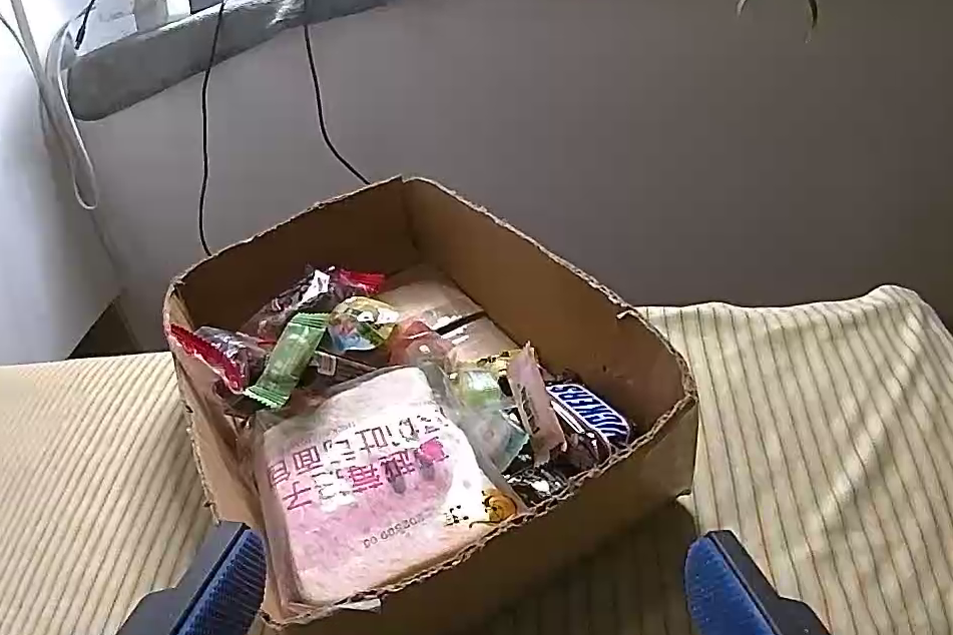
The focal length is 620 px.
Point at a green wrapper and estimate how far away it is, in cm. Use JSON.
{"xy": [288, 359], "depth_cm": 25.5}
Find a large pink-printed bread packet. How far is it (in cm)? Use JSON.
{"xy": [366, 484], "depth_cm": 21.6}
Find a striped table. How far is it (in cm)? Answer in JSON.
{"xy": [817, 438], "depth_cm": 25.0}
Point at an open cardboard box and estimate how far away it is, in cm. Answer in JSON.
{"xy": [467, 619], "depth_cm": 19.9}
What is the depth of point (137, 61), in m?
0.541
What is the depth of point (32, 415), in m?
0.358
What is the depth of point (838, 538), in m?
0.211
